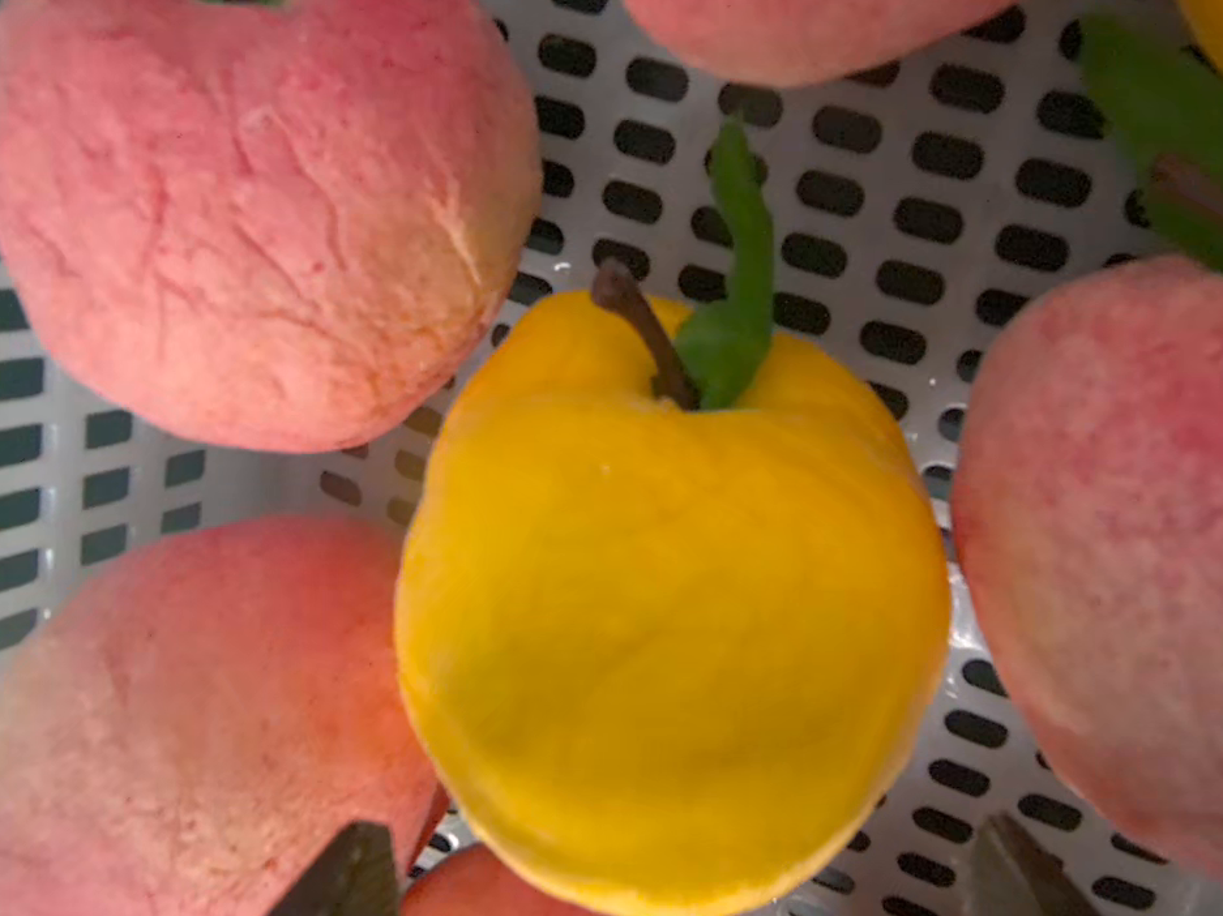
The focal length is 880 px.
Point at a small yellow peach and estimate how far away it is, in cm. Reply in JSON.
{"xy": [670, 611], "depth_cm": 8.5}
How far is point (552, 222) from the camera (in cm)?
15.6
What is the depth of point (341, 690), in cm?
12.8
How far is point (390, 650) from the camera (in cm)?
13.5
